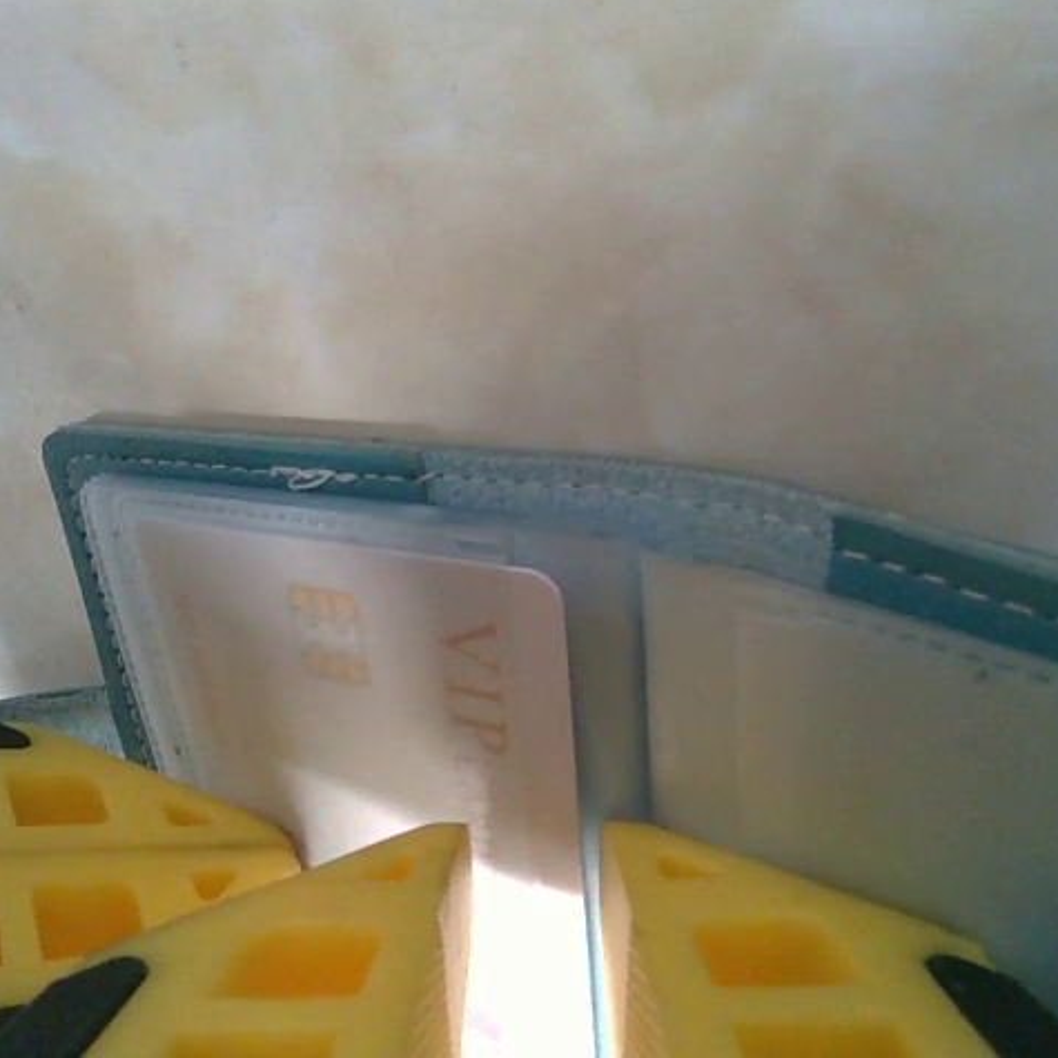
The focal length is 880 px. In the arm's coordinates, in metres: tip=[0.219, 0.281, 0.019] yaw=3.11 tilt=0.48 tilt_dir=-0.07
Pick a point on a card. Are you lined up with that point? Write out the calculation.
Card: pixel (357, 691)
Where the gripper would land: (538, 864)
Error right in the picture: about -0.021 m
Error up in the picture: about 0.015 m
Picture right, in the arm's axes = (cos(yaw), sin(yaw)) = (cos(3.11), sin(3.11)) = (-1.000, 0.032)
Picture up, in the arm's axes = (-sin(yaw), cos(yaw)) = (-0.032, -1.000)
Move = error right * picture right + error up * picture up = -0.021 * (-1.000, 0.032) + 0.015 * (-0.032, -1.000) = (0.021, -0.016) m
Goal = tip + move = (0.219, 0.281) + (0.021, -0.016) = (0.240, 0.265) m
Distance to move = sqrt(0.021^2 + (-0.016)^2) = 0.026 m
Lined up (within 0.02 m)? 0.026 >= 0.02, so no
